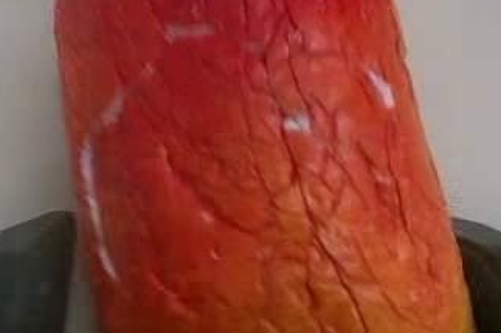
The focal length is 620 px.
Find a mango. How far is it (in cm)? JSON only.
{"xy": [267, 214], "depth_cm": 6.5}
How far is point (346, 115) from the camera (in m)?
0.067
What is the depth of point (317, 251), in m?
0.064
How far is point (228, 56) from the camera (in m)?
0.069
